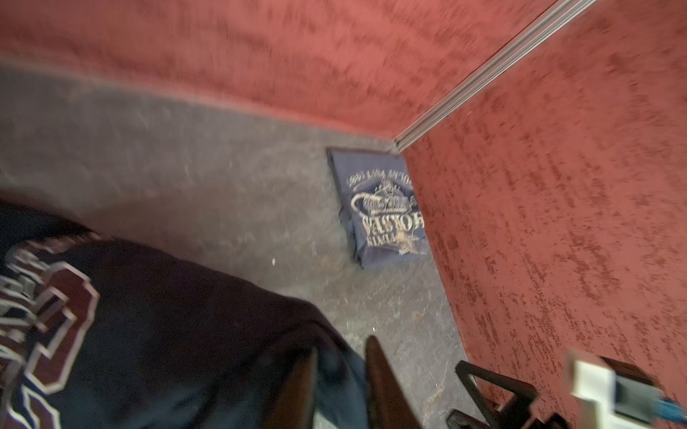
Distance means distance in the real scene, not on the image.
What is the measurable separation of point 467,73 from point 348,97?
0.30m

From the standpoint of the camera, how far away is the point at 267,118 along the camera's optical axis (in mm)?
505

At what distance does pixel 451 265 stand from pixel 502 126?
365 millimetres

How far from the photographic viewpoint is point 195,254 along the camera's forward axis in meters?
0.35

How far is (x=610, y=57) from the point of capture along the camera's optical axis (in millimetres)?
435

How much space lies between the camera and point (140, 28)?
329mm

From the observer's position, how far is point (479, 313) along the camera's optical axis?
0.64 metres

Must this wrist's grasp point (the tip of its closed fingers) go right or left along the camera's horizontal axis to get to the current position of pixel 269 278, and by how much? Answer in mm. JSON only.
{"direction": "left", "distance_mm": 116}

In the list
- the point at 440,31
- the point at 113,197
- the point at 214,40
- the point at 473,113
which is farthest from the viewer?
the point at 473,113

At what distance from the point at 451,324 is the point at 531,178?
14.63 inches

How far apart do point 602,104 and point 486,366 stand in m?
0.60

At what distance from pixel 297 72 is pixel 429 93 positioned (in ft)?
1.19

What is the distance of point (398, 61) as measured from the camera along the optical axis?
0.50m

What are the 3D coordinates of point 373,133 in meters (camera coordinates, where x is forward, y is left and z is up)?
(0.707, -0.092, 0.217)

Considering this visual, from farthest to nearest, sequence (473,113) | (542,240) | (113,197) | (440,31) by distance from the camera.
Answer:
(473,113) → (542,240) → (440,31) → (113,197)

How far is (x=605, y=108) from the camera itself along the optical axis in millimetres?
443

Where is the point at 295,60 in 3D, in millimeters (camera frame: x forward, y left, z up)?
(434, 84, 256)

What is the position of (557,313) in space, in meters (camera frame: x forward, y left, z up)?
(0.508, -0.457, -0.199)

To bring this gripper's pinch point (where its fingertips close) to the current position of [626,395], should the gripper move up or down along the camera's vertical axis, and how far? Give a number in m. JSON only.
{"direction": "down", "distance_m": 0.084}

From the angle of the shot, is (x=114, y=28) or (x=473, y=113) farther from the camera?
(x=473, y=113)

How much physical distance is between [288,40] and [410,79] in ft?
0.97

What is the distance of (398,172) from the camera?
2.106 ft

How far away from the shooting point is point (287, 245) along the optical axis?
0.43 m

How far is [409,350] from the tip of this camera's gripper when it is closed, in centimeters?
48.8

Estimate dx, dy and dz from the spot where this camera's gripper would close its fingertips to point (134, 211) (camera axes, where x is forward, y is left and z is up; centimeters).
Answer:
(22.9, 27.7, 5.3)

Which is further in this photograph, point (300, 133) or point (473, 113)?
point (473, 113)

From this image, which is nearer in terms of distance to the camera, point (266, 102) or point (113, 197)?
point (113, 197)
